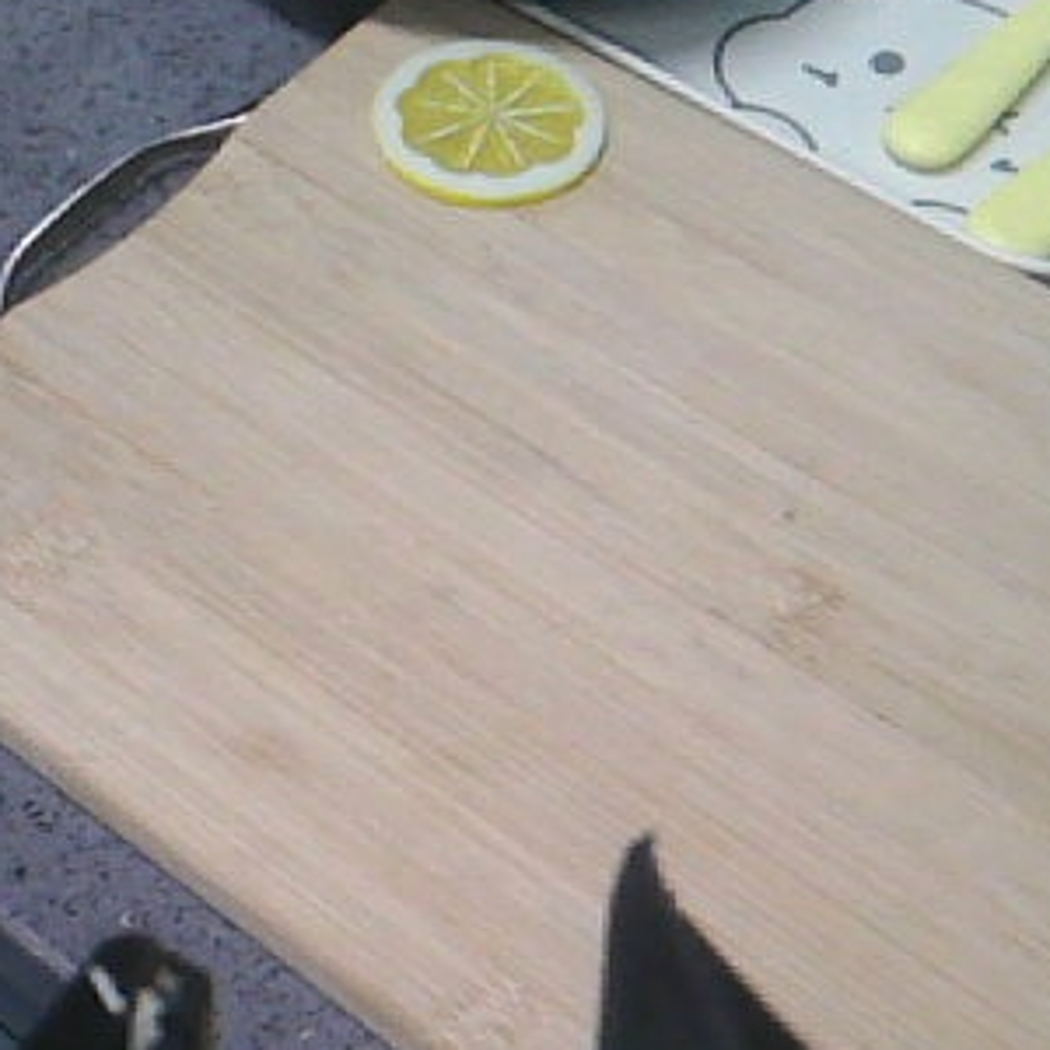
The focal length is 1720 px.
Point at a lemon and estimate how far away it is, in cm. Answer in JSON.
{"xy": [481, 120], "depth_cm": 43.2}
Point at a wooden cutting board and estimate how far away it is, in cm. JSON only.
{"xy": [411, 551], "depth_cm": 36.4}
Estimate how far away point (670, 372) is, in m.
0.393
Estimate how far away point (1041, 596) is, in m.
0.362
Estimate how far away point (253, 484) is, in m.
0.372
